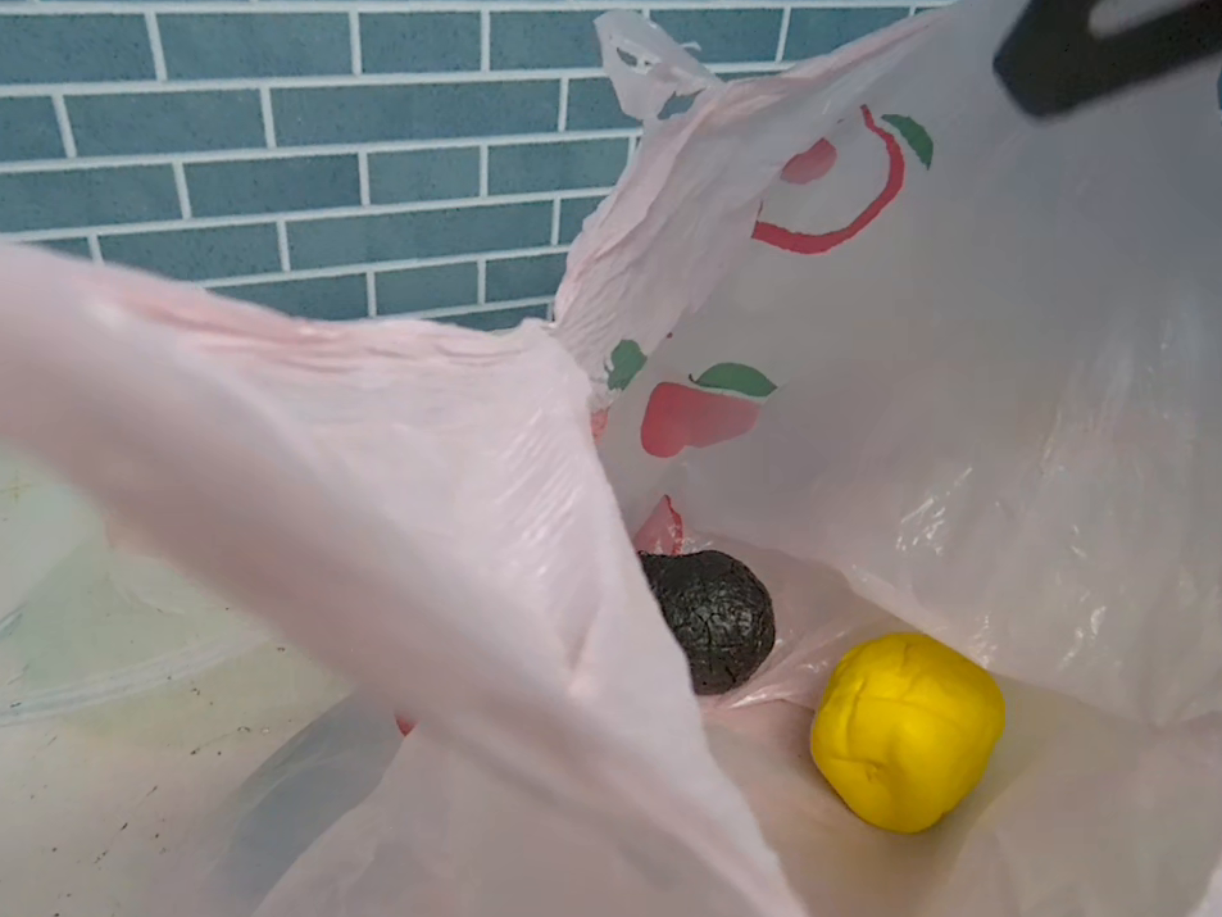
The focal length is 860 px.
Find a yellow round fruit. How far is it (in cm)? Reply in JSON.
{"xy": [904, 730], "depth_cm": 30.5}
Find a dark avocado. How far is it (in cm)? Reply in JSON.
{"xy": [714, 618], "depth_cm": 35.5}
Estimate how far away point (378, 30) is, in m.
0.590
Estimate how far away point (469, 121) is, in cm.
64.6
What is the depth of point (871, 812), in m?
0.319
